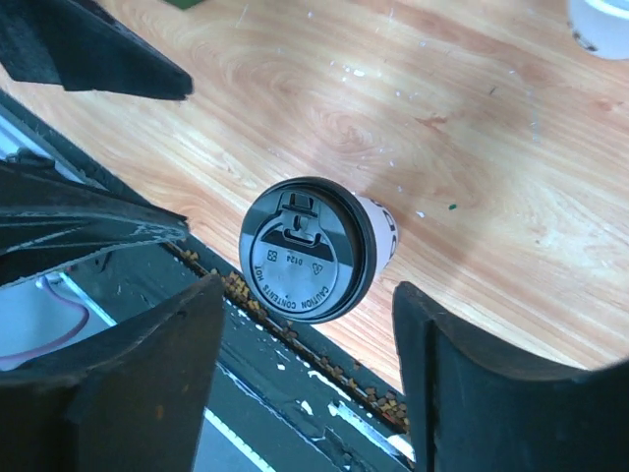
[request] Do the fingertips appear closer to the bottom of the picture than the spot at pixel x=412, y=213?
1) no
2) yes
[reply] 2)
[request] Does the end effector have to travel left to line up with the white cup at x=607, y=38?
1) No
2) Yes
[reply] 1)
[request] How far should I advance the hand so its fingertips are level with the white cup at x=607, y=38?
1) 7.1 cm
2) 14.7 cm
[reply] 2)
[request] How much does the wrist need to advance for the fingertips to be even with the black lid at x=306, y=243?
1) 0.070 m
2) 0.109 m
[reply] 1)
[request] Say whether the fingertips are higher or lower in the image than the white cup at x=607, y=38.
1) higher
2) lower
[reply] 2)
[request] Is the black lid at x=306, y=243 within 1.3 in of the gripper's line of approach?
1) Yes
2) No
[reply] 2)
